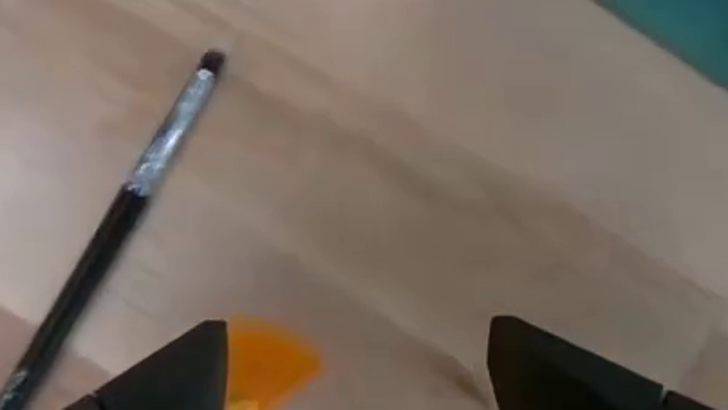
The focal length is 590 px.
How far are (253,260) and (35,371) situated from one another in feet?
0.18

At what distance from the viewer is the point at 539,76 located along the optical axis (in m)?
0.14

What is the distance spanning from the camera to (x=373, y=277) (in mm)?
132

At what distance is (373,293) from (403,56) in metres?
0.06

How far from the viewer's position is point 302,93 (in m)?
0.14

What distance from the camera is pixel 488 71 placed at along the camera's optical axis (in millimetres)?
140

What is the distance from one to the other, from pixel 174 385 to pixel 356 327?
0.06 m

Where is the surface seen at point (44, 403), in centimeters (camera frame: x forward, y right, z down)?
(12.2, -7.1, 4.4)

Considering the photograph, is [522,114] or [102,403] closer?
[102,403]

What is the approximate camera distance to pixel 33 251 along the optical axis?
12.5 centimetres

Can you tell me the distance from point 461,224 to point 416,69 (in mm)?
37

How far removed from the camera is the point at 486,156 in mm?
138

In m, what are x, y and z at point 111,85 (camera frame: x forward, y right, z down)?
(0.131, -0.058, -0.027)

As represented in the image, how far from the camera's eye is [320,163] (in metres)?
0.13

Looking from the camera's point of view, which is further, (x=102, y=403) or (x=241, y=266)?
(x=241, y=266)

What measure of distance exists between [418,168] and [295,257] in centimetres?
3.5

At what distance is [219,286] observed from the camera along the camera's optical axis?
0.13m

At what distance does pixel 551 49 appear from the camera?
14.2 cm

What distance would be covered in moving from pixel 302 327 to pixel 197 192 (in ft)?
0.13

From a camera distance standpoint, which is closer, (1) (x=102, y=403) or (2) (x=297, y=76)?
(1) (x=102, y=403)

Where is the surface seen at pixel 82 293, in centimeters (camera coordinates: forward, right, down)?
(12.4, -6.3, 2.0)
